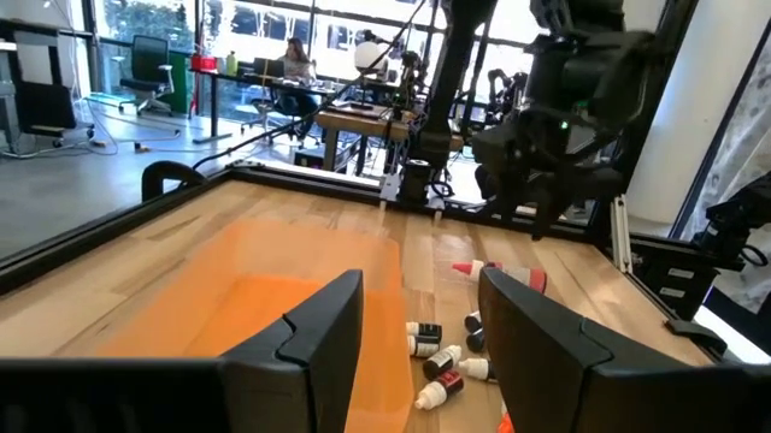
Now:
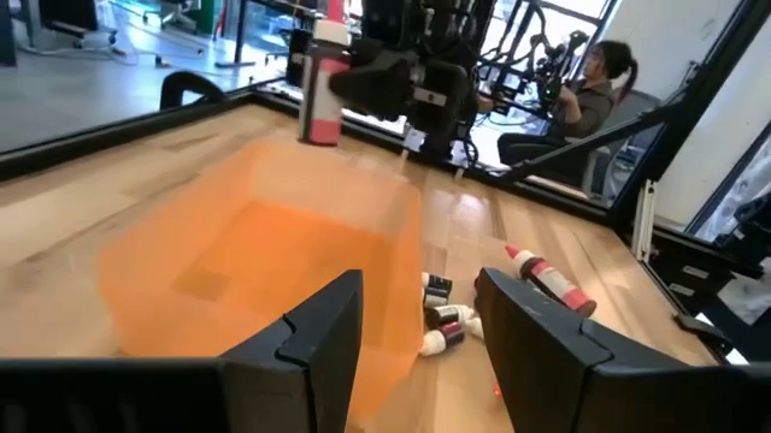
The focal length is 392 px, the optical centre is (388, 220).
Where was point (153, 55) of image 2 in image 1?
[132, 142]
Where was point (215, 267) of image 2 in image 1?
[210, 350]
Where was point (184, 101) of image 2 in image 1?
[165, 189]
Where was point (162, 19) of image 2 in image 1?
[137, 107]
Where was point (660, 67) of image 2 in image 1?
hidden
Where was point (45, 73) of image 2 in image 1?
[26, 176]
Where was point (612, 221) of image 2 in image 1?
[592, 237]
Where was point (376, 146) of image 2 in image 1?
[355, 201]
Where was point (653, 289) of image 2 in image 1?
[641, 298]
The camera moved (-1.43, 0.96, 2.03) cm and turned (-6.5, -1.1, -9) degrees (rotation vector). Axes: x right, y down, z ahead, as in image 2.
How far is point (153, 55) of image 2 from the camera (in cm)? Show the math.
In image 1: (132, 142)
Lens distortion: small
Corrected for the turn = (132, 142) rotated by (6.5, 1.1, 9) degrees = (153, 56)
Shift in y = 56 - 55 = 1 px, too small to triangulate
Depth ≈ 352.6 cm
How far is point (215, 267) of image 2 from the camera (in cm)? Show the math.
In image 1: (210, 350)
Lens distortion: small
Corrected for the turn = (210, 350) rotated by (6.5, 1.1, 9) degrees = (209, 274)
Shift in y = 274 - 267 = 7 px, too small to triangulate
Depth ≈ 32.4 cm
